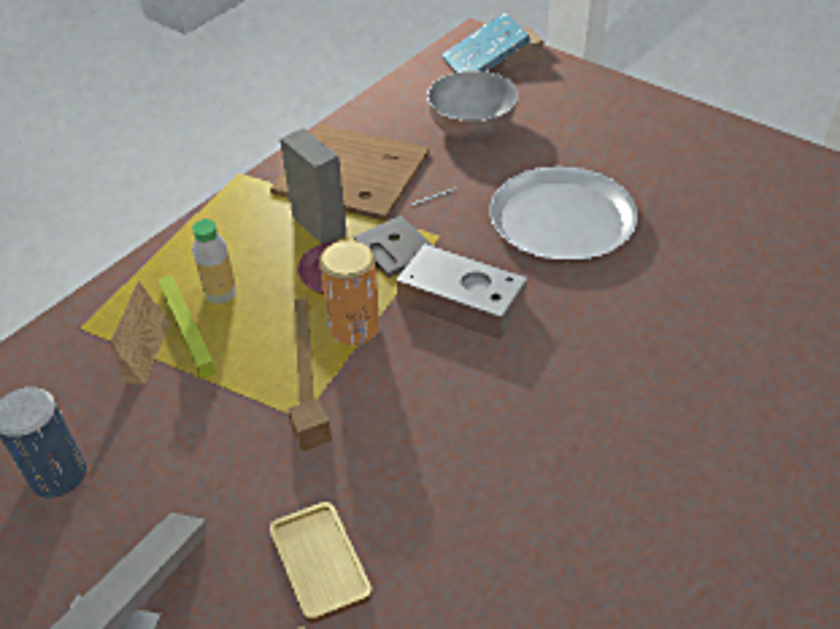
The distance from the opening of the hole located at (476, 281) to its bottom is 0.9 cm.
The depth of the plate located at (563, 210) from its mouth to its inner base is 1.7 cm.
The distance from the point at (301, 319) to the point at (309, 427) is 20.6 cm.
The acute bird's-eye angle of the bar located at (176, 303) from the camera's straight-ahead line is 25°.
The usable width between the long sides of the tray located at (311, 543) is 6.4 cm.
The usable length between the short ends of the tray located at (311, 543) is 11.7 cm.
